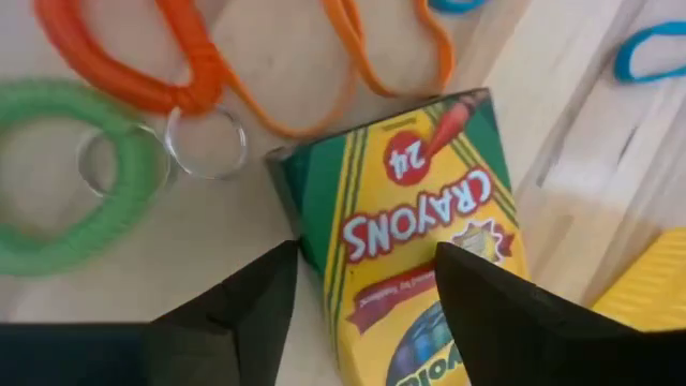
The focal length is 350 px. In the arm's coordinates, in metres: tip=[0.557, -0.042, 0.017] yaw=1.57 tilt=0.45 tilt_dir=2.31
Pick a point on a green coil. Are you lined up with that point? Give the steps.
Green coil: at (36, 98)
Where the gripper would land: (373, 254)
Gap right in the picture ≈ -0.091 m
Gap up in the picture ≈ 0.045 m
Picture right, in the arm's axes = (cos(yaw), sin(yaw)) = (cos(1.57), sin(1.57)) = (0.001, 1.000)
Picture up, in the arm's axes = (-sin(yaw), cos(yaw)) = (-1.000, 0.001)
Move = gap right × picture right + gap up × picture up = -0.091 × (0.001, 1.000) + 0.045 × (-1.000, 0.001) = (-0.045, -0.091) m
New position = tip + move = (0.557, -0.042) + (-0.045, -0.091) = (0.512, -0.133) m
Distance to move = √((-0.045)² + (-0.091)²) = 0.102 m
Lined up (within 0.02 m)? 0.102 ≥ 0.02, so no
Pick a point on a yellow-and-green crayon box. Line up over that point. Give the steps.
Yellow-and-green crayon box: at (393, 187)
Where the gripper would land: (373, 254)
Gap right in the picture ≈ 0.002 m
Gap up in the picture ≈ 0.021 m
Picture right, in the arm's axes = (cos(yaw), sin(yaw)) = (cos(1.57), sin(1.57)) = (0.001, 1.000)
Picture up, in the arm's axes = (-sin(yaw), cos(yaw)) = (-1.000, 0.001)
Move = gap right × picture right + gap up × picture up = 0.002 × (0.001, 1.000) + 0.021 × (-1.000, 0.001) = (-0.021, 0.002) m
New position = tip + move = (0.557, -0.042) + (-0.021, 0.002) = (0.536, -0.040) m
Distance to move = √((-0.021)² + 0.002²) = 0.021 m
Lined up before moving (within 0.02 m)? 0.021 ≥ 0.02, so no
